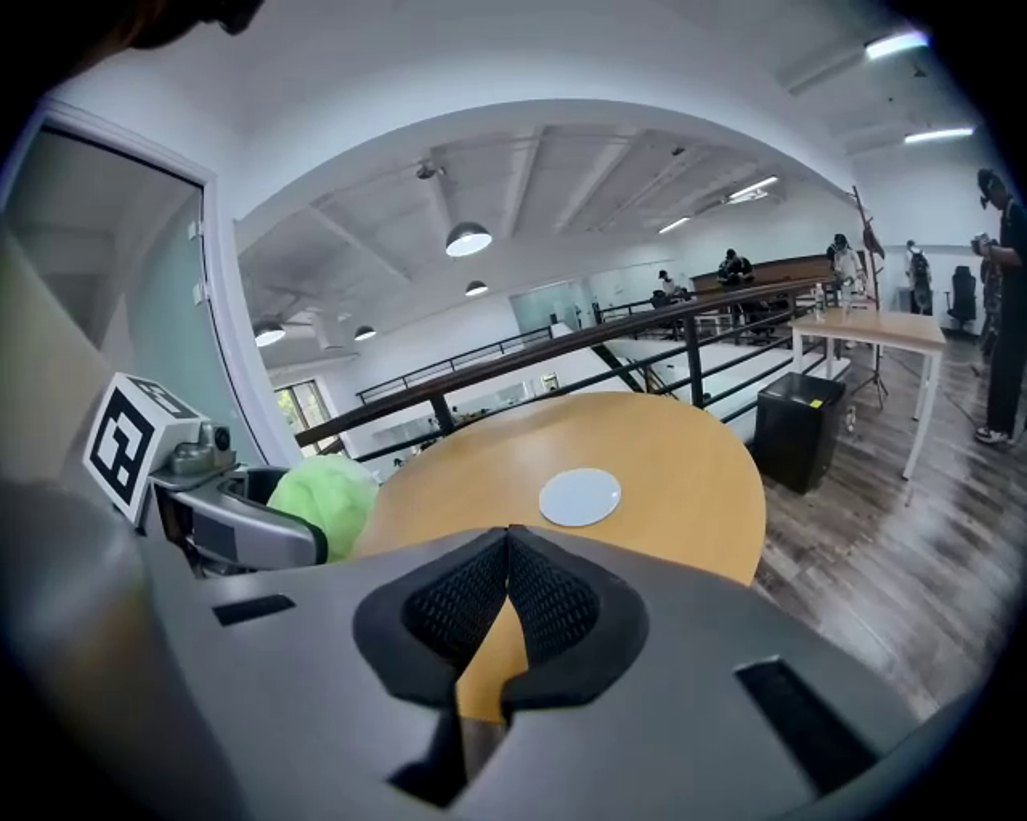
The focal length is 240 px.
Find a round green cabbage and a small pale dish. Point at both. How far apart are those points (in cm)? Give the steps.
Round green cabbage: at (320, 501), depth: about 11.5 cm
Small pale dish: at (580, 497), depth: about 43.0 cm
Offset across the image: about 26.9 cm
Depth offset = 43.0 - 11.5 = 31.5 cm
Straight-line distance = sqrt(offset across the image^2 + depth offset^2) = sqrt(26.9^2 + 31.5^2) = 41.4 cm
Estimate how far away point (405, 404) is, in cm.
105.6
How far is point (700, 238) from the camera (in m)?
4.50
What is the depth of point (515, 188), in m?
3.54
